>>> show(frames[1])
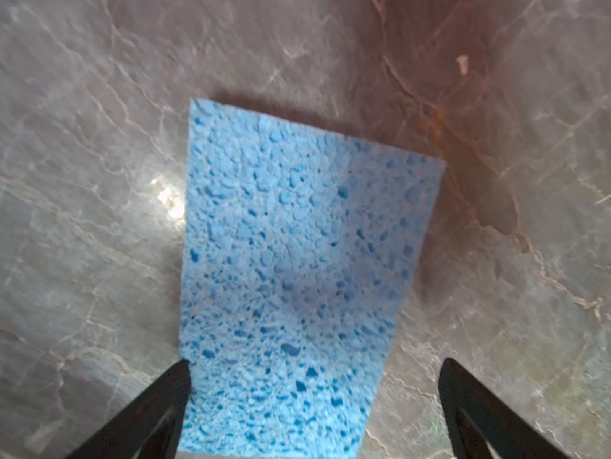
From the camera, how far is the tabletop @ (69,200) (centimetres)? 8.6 cm.
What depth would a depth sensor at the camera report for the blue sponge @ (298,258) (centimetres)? 8.6 cm.
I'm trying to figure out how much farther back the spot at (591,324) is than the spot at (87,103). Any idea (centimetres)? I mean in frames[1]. 4.8 cm.
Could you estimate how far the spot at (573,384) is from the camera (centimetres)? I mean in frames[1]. 13.8 cm.
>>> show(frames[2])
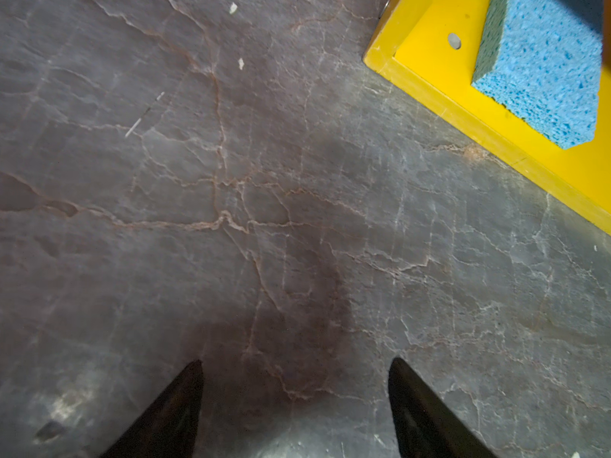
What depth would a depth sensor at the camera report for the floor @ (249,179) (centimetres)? 11.8 cm.
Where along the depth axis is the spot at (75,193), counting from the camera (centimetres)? 9.7 cm.
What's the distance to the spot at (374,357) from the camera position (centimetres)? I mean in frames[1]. 10.0 cm.
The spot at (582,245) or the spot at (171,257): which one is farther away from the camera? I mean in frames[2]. The spot at (582,245).
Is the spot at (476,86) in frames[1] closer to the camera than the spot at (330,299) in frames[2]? Yes.
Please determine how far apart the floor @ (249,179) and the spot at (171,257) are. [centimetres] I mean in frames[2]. 4.6 cm.
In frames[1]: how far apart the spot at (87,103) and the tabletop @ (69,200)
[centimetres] 2.9 cm.
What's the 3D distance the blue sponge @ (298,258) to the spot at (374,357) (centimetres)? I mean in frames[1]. 4.9 cm.
